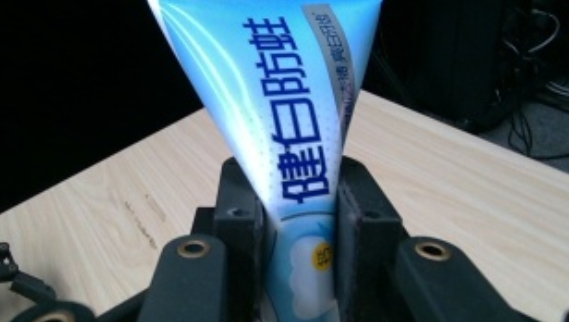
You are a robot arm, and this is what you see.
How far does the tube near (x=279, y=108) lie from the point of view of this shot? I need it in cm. 8.7
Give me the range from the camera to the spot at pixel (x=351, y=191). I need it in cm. 8.4
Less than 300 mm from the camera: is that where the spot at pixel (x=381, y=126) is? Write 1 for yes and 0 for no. 0
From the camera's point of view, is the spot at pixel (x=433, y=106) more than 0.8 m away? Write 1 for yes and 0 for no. 1
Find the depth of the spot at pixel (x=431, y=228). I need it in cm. 36.1
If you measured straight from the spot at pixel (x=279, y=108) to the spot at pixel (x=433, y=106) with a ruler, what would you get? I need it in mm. 1483
